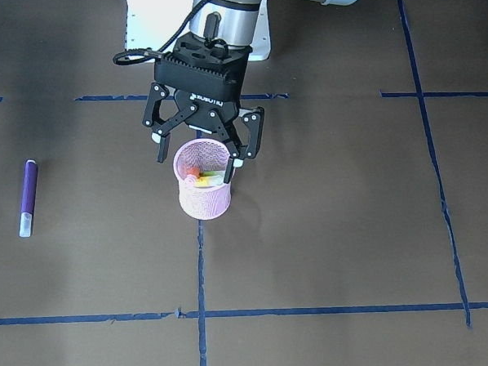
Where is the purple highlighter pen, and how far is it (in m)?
(28, 205), 0.882 m
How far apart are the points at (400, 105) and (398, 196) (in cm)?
19.0
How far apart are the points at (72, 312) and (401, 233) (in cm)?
52.9
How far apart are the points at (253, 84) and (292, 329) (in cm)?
45.4
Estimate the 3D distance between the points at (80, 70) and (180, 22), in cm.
20.5
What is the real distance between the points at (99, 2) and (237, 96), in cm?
56.3
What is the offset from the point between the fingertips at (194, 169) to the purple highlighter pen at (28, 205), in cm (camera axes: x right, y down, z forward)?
-27.0, 3.8, 13.6
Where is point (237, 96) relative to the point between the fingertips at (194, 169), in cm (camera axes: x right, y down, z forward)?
5.7, -7.7, -7.3
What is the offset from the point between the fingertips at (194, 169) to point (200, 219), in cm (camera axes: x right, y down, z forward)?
-0.3, 5.9, 14.9
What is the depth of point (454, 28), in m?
1.090
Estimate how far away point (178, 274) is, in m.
0.858
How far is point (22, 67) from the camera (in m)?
1.009
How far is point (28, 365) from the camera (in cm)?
79.5
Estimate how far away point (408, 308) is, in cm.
85.1
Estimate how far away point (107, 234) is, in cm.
88.0
